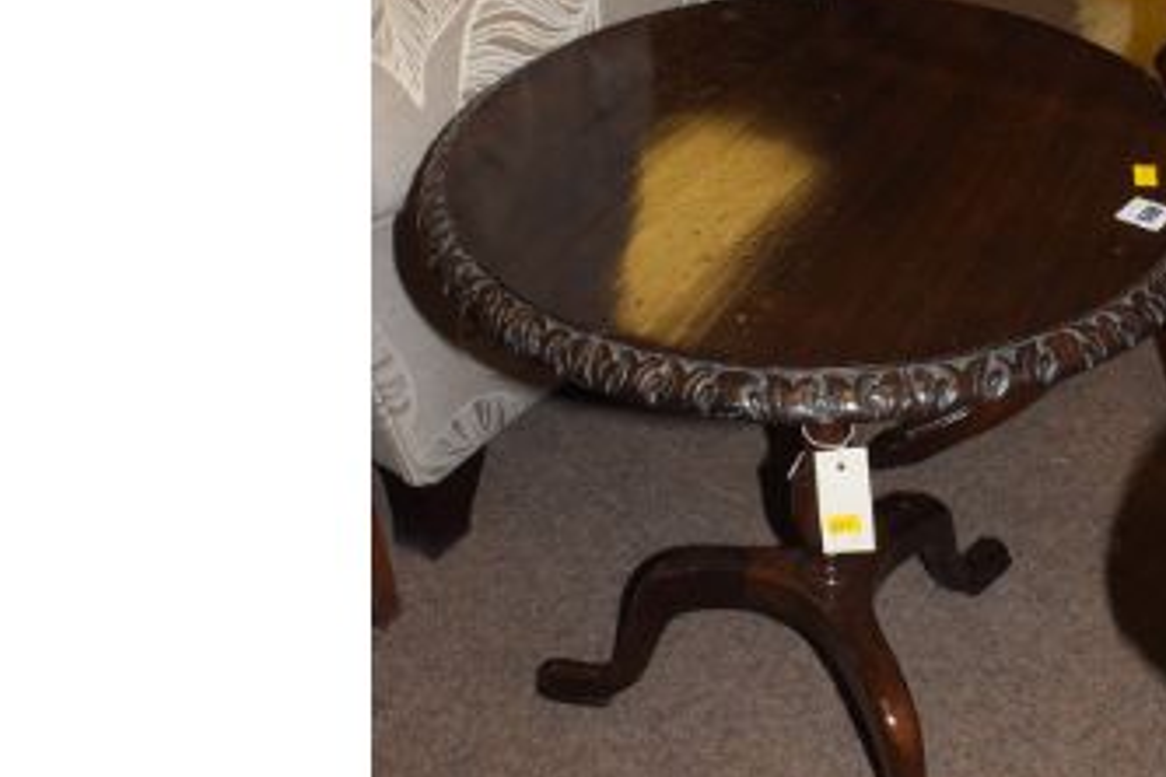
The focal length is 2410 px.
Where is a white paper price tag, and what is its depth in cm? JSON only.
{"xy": [845, 498], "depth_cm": 153.5}
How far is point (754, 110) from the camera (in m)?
1.57
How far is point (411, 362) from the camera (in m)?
1.80
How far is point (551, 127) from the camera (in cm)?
156.2
